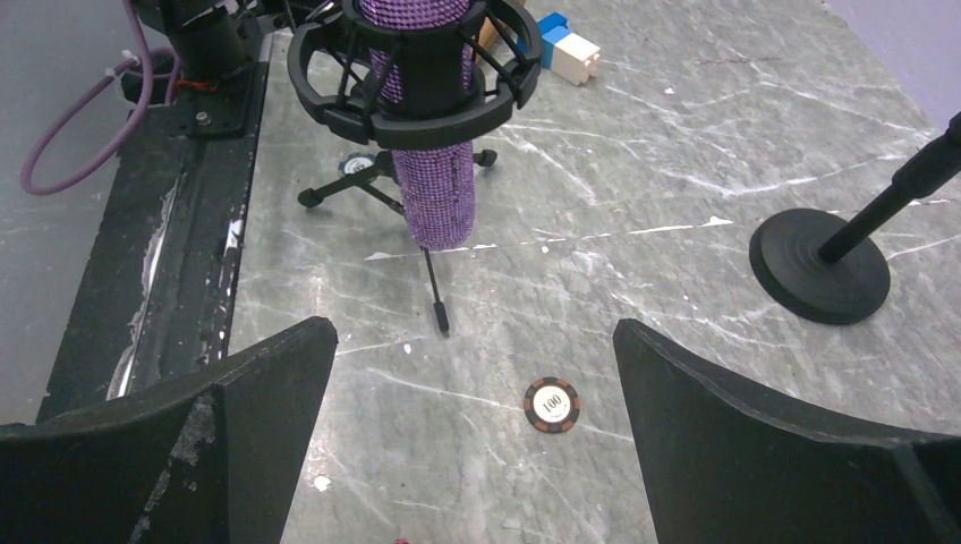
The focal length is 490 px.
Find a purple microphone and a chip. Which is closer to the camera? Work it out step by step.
Purple microphone: pixel (435, 170), depth ≈ 22.8 cm
Chip: pixel (552, 401), depth ≈ 35.2 cm
Depths: 22.8 < 35.2
Closer to the camera: purple microphone
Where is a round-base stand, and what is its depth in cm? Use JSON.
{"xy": [832, 294], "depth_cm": 38.9}
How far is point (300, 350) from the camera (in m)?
0.125
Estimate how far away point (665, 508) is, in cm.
10.8
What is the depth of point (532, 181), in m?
0.462
